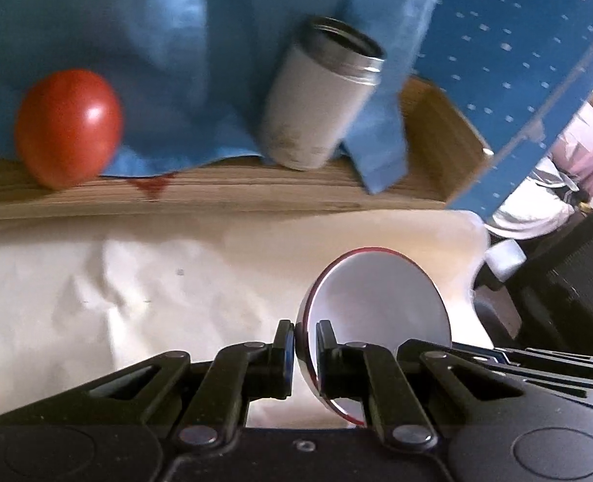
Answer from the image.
how far away is the point at (x=149, y=403) from the camera in this shot
[1] 24.8cm
[2] 6.7cm
[3] 47.9cm
[4] 12.8cm
Answer: 2
What's the range from the camera to the point at (x=433, y=219)?
[1] 16.2cm
[2] 8.0cm
[3] 33.0cm
Answer: 3
I want the one farther from the camera, the point at (x=267, y=258) or the point at (x=236, y=59).
[1] the point at (x=267, y=258)
[2] the point at (x=236, y=59)
Answer: 1
How much distance separates the camera from the point at (x=121, y=127)?
[1] 29.0cm
[2] 20.6cm
[3] 14.6cm
Answer: 2
The point at (x=433, y=219) to the point at (x=236, y=59), how far?
[1] 22.6cm
[2] 44.0cm
[3] 85.7cm
[4] 11.6cm
Answer: 1
Which sits closer to the camera, the point at (x=56, y=420) or the point at (x=330, y=86), in this frame?
[1] the point at (x=56, y=420)
[2] the point at (x=330, y=86)
Answer: 1
